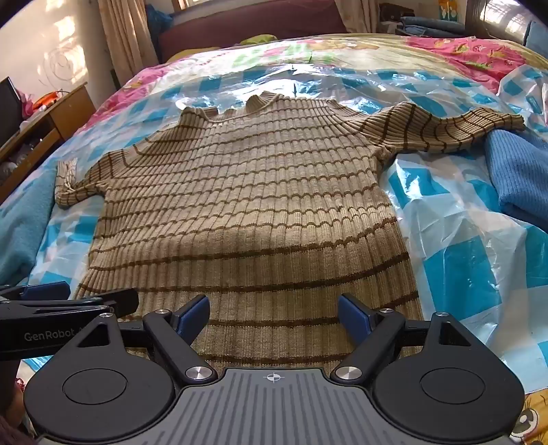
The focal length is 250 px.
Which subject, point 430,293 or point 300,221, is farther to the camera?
point 300,221

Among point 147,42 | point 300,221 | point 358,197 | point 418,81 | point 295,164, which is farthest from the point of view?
point 147,42

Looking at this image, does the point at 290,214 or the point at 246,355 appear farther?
the point at 290,214

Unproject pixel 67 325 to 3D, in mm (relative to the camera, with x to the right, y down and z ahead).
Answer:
(-110, 47, 96)

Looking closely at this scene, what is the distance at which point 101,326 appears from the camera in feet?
0.231

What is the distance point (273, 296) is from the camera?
0.187m

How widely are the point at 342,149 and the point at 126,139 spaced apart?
1.436 ft

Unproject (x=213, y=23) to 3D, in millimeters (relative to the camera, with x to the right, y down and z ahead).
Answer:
(-532, -1840, 1581)

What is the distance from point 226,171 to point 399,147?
21.6cm

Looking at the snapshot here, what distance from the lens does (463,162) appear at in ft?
0.852

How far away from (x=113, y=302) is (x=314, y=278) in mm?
141

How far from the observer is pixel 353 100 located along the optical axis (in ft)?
1.326

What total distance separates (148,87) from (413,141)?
949 mm

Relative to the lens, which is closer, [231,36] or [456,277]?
[456,277]

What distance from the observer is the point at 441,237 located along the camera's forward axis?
17.4 centimetres

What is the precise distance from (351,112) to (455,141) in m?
0.169

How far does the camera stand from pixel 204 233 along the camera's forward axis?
21.9 cm

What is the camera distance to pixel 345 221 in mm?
201

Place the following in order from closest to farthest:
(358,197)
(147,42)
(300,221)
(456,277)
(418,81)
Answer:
(456,277) < (300,221) < (358,197) < (418,81) < (147,42)

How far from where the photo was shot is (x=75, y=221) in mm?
314

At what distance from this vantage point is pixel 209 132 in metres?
0.381

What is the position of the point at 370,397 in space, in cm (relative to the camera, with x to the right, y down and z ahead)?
(2.2, 3.7, 4.8)

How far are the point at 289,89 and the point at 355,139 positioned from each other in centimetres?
25.9
